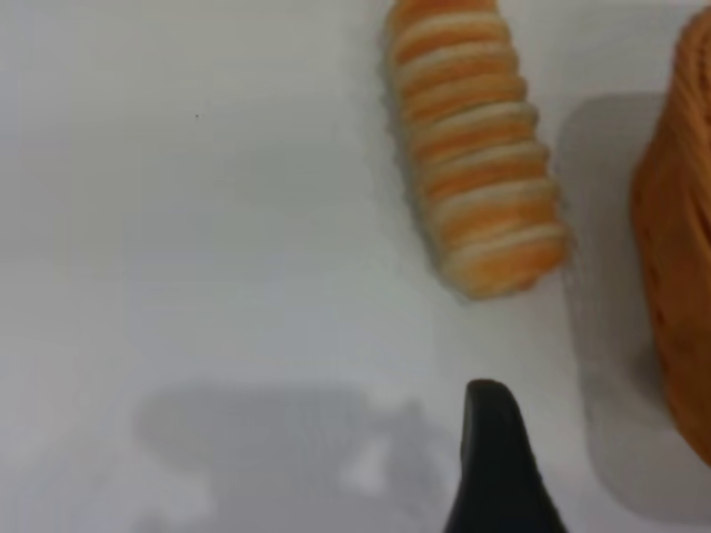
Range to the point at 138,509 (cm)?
27.9 cm

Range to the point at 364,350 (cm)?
30.7 cm

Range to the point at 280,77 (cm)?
33.7 cm

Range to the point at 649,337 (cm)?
32.6 cm

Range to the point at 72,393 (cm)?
28.7 cm

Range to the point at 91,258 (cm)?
30.3 cm

